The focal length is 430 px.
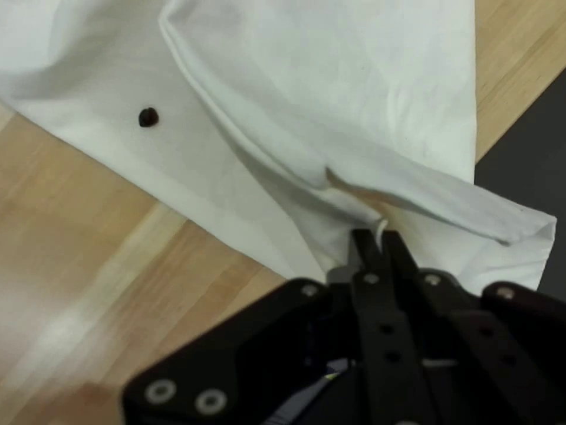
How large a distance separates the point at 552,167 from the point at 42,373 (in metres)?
1.853

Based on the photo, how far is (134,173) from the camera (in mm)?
317

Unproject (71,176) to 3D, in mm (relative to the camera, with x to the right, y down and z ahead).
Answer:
(-146, -25, 306)

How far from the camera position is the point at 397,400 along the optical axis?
72mm

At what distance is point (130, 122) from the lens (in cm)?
30.4

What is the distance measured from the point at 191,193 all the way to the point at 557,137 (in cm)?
173.2

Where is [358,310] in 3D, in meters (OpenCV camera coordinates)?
(0.018, 0.024, 0.104)

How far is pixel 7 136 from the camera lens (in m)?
0.287

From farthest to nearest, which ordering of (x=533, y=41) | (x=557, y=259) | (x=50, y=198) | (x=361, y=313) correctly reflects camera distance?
(x=557, y=259) > (x=533, y=41) > (x=50, y=198) > (x=361, y=313)

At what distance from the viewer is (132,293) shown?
13.75 inches

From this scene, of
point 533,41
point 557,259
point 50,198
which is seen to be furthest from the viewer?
point 557,259

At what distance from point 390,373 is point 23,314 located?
1.088ft

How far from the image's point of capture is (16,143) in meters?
0.290

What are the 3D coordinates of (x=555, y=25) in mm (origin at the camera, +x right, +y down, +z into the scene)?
(243, -167, 376)

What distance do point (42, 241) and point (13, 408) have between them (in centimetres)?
14.9

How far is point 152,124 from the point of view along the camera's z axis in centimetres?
30.9

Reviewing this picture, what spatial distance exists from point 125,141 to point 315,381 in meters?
0.240

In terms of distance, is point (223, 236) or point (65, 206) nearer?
point (65, 206)

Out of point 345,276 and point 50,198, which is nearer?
point 345,276

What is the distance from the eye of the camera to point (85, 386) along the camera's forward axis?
14.43 inches

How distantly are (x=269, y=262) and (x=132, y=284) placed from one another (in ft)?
0.362

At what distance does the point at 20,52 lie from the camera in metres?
0.272

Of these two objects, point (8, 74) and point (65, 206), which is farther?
point (65, 206)
